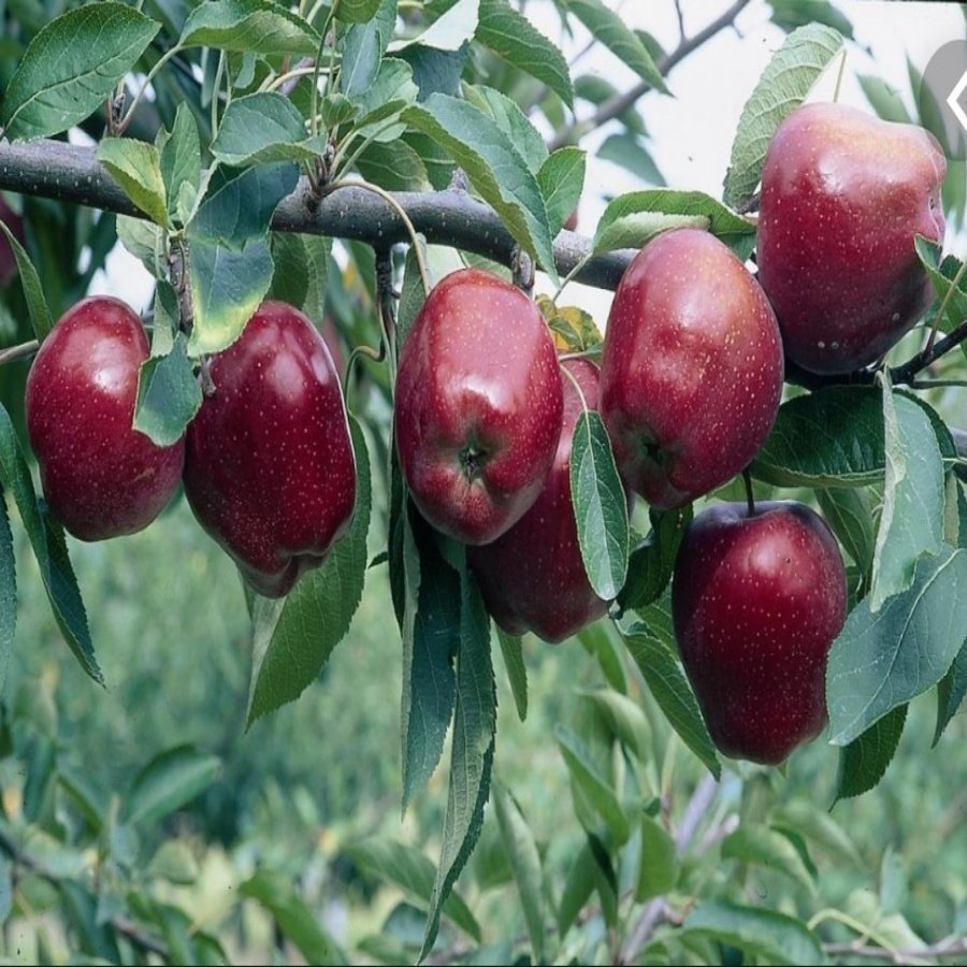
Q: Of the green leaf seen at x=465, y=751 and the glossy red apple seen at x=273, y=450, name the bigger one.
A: The green leaf
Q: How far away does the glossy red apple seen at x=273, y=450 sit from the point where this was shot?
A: Approx. 66.2 cm
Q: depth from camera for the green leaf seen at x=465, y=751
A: Approx. 68.1 cm
